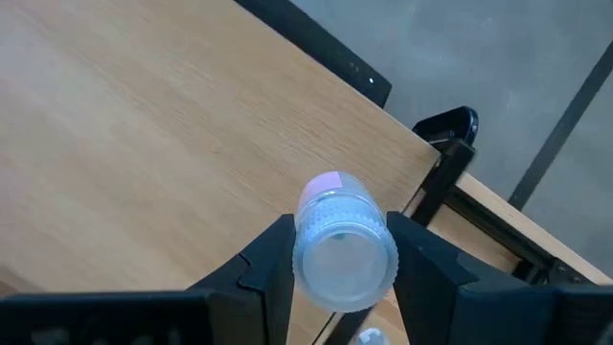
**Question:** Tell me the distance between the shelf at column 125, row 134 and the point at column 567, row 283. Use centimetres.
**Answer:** That's roughly 44.3 cm.

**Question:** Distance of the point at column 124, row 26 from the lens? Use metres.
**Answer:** Estimated at 0.181 m.

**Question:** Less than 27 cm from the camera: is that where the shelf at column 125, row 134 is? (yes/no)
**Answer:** Yes.

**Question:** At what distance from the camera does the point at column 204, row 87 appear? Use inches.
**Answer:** I'd say 7.3 in.

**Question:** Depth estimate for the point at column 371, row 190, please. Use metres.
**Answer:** I'd estimate 0.189 m.

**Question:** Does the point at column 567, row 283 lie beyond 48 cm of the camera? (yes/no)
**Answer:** No.

